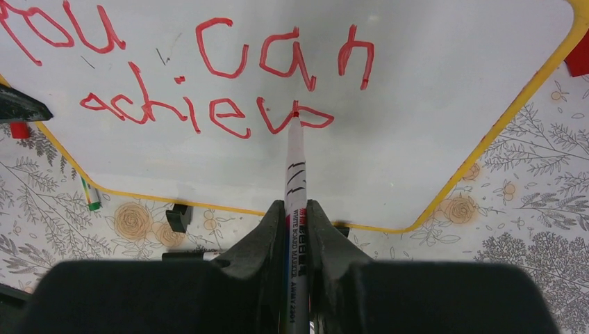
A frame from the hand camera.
- What is the depth value of point column 520, row 97, in mm?
- Roughly 146 mm
- How far are point column 520, row 97 and point column 295, row 168 from each other, in mm?
- Roughly 116 mm
- Does the camera see point column 114, row 239 from a shorter distance than point column 333, row 235?
- No
- Point column 295, row 168 vs point column 19, row 229: is the first one farther from the camera?
- No
- How far into the scene is point column 56, row 223, counting from the camera, in mm?
- Roughly 306 mm
- Let me know the depth of point column 277, row 287. I need it in mm.
- Roughly 89 mm
